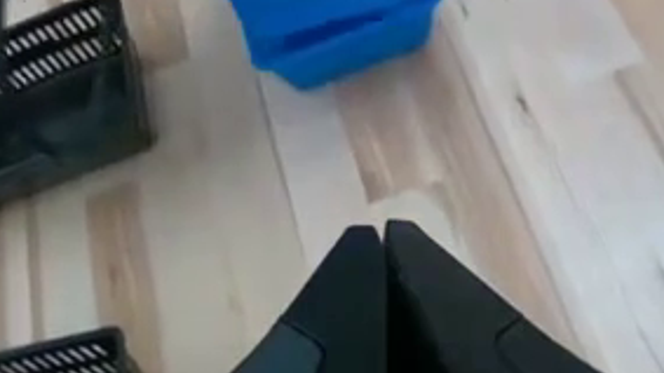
Operator: Estimate the distance from the camera to the spot at (141, 184). Round it.
Robot: Depth: 49 cm.
Operator: closest to cam between the spot at (217, 43) and the spot at (531, 95)?
Robot: That would be the spot at (531, 95).
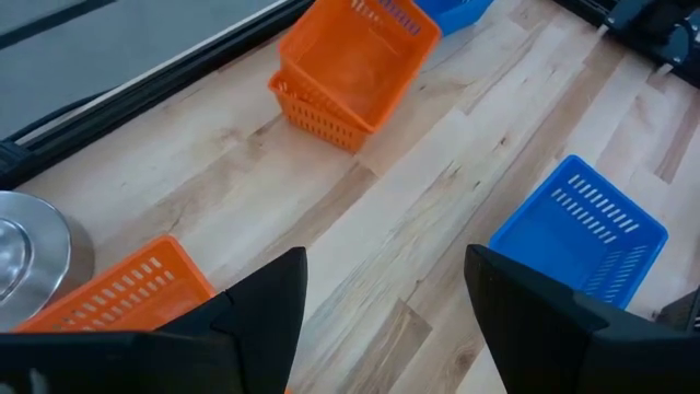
Operator: Estimate the distance from the camera to the spot at (674, 370). Round it.
Robot: Depth: 4 cm.
Operator: closest to cam between the spot at (373, 303) and the spot at (166, 62)?
Robot: That would be the spot at (373, 303).
